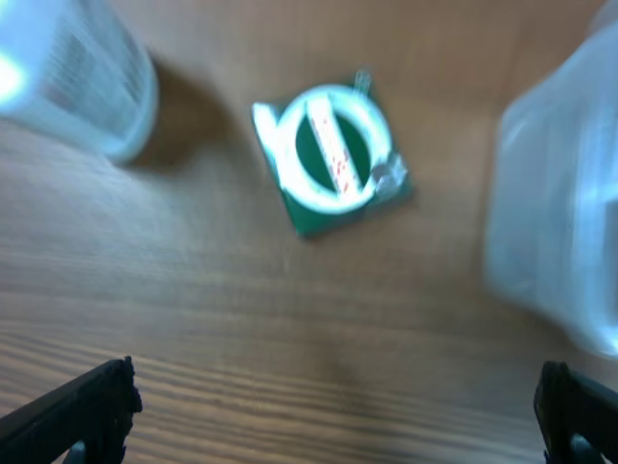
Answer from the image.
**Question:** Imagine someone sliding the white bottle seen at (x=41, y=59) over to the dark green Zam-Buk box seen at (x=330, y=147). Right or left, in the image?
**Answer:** Right

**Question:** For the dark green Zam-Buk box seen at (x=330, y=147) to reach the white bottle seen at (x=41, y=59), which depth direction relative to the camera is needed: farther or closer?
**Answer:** Closer

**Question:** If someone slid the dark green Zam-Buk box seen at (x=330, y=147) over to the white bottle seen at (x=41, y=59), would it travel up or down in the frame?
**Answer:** Up

